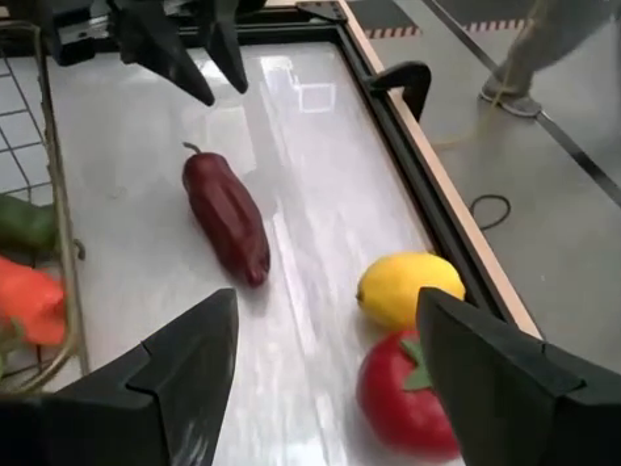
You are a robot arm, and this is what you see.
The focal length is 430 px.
**Question:** How far into the scene is the spot at (414, 37), counting from the camera (millimetres)? Tell me briefly.
**Answer:** 2472 millimeters from the camera.

**Question:** Does the spot at (260, 84) appear deeper in the image than the spot at (125, 239)? (Y/N)
**Answer:** Y

**Question:** Which is nearer in depth, the spot at (485, 67) or the spot at (407, 317)? Answer in a sentence.
**Answer:** That's the spot at (407, 317).

**Question:** Who's farther from the camera here, the spot at (408, 176) or the spot at (378, 122)? Answer in a sentence.
**Answer:** The spot at (378, 122) sits farther back.

**Question:** For the log: distance between the spot at (378, 122) and the spot at (125, 239) (millimetres)? Tell me briefly.
**Answer:** Best guess: 273 millimeters.

